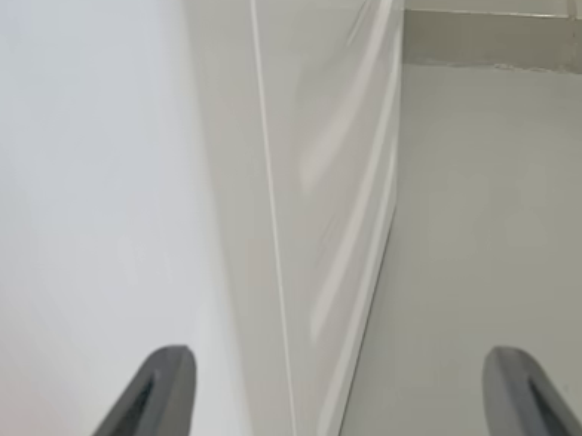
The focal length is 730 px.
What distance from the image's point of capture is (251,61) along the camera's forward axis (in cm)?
23.1

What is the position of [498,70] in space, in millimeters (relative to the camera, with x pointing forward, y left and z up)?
(1015, -282, 200)

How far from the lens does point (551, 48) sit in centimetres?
99.3

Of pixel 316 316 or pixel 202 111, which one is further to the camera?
pixel 316 316

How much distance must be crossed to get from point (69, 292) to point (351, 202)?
0.791ft

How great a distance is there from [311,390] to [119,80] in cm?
23.5

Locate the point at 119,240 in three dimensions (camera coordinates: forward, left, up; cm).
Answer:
(23.2, 5.5, -0.8)

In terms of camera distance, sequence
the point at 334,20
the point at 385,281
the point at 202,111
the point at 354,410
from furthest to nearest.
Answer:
the point at 385,281 → the point at 354,410 → the point at 334,20 → the point at 202,111

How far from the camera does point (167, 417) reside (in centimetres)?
9.0

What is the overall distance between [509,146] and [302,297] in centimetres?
59.6

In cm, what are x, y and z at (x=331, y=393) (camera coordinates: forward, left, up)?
(45.9, -2.5, -11.4)

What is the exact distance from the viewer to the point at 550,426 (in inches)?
3.43

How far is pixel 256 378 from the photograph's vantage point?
276mm

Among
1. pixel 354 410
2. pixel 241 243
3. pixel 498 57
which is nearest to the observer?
pixel 241 243

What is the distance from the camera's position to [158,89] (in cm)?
19.5

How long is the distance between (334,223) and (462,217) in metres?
0.387

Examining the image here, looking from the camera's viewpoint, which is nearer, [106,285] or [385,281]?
[106,285]

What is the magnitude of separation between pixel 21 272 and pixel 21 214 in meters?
0.027

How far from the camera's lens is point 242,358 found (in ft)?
0.851

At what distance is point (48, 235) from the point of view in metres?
0.238

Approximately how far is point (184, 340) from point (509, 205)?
58.2 cm

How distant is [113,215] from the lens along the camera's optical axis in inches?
8.91
